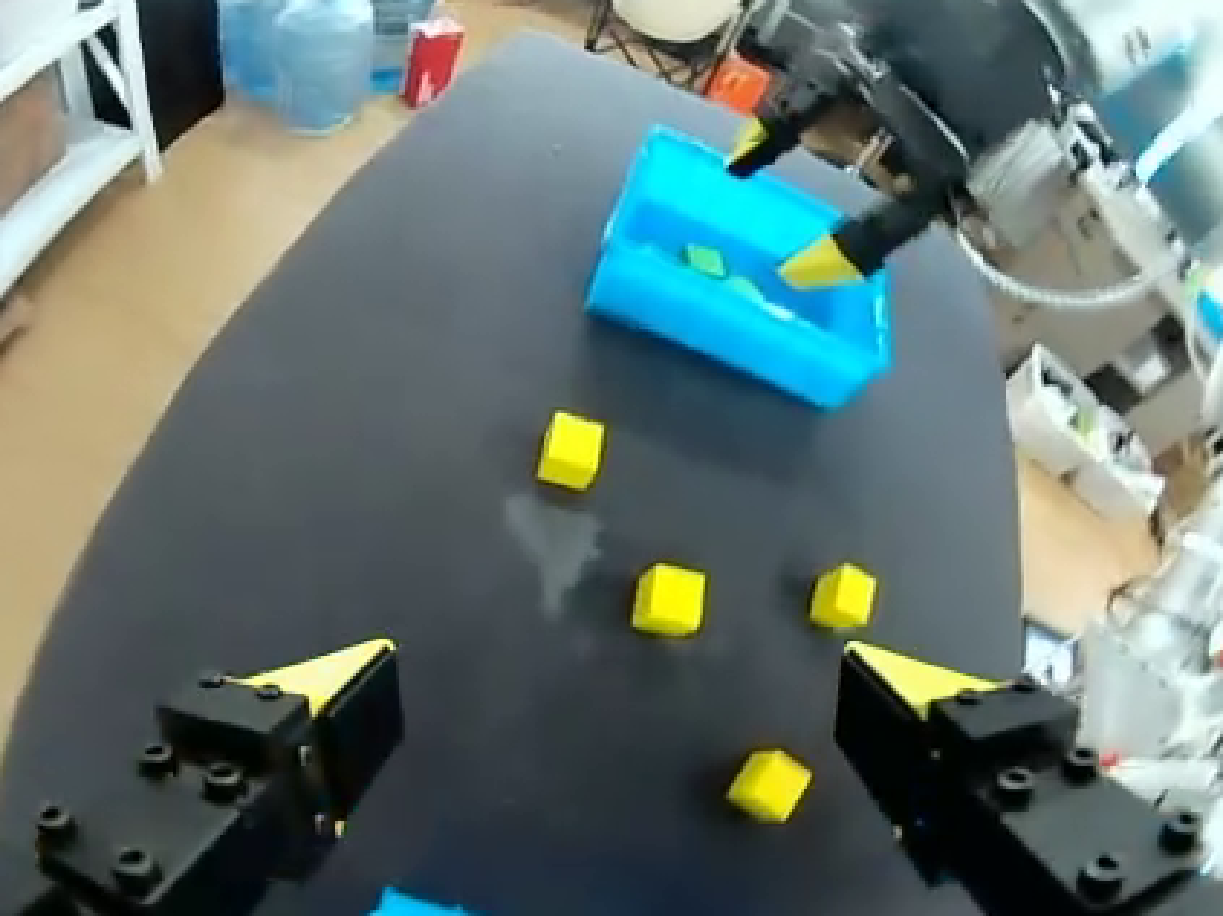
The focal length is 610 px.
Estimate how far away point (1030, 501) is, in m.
1.743
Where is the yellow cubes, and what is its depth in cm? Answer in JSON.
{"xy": [669, 596], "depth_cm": 33.0}
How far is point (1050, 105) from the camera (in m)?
0.212
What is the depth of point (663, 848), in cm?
28.3
